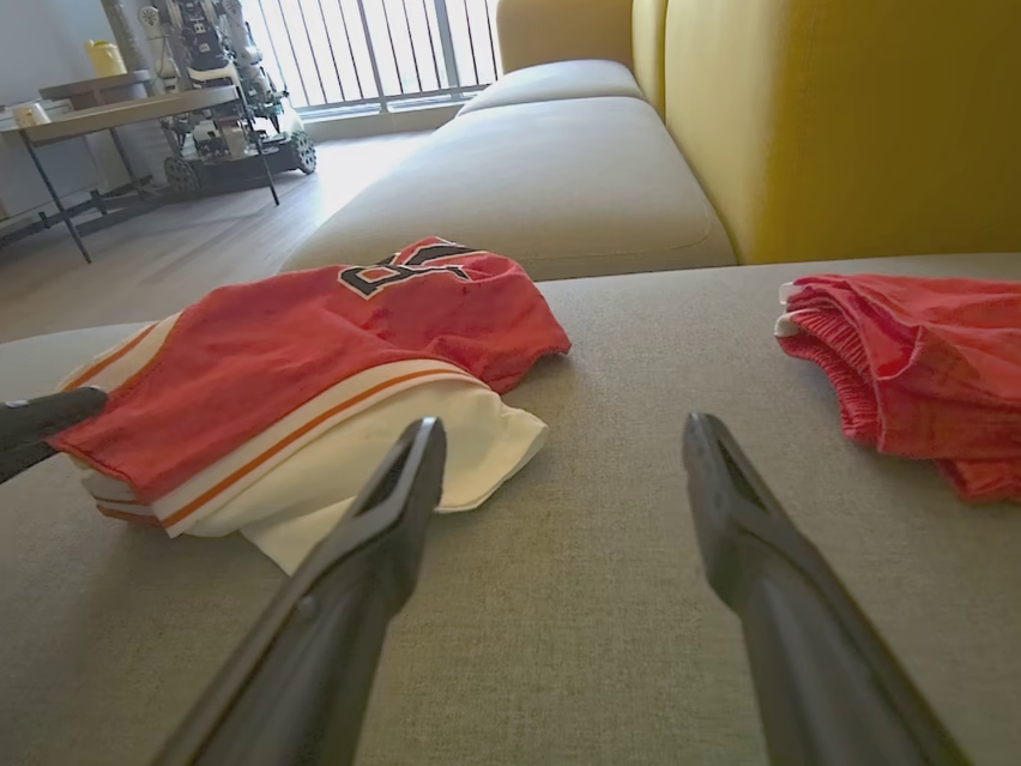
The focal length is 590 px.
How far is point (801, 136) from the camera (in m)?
0.565
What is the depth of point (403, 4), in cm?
359.3
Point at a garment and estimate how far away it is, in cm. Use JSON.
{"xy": [269, 386], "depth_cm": 26.2}
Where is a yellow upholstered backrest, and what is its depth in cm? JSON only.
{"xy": [902, 36], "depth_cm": 49.7}
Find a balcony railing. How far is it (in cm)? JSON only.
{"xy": [369, 20], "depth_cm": 364.9}
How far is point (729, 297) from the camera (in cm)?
40.5
